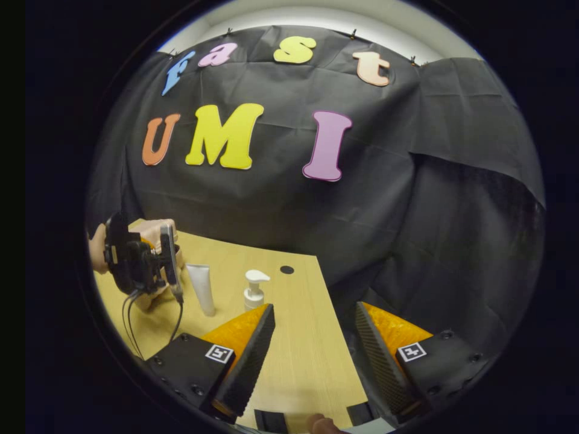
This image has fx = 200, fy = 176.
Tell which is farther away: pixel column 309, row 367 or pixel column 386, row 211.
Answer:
pixel column 386, row 211
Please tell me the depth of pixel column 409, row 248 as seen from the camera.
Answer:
~77.3cm
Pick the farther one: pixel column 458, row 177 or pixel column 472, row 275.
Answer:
pixel column 458, row 177
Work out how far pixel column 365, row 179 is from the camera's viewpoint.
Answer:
~80.2cm
